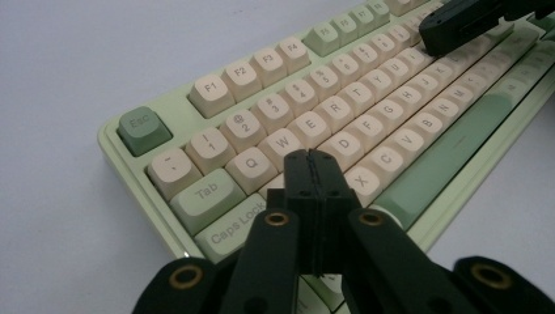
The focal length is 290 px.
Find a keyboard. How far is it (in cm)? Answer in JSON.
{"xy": [416, 118], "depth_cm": 15.5}
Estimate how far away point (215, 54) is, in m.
0.220
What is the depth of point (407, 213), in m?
0.124
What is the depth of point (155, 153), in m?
0.130
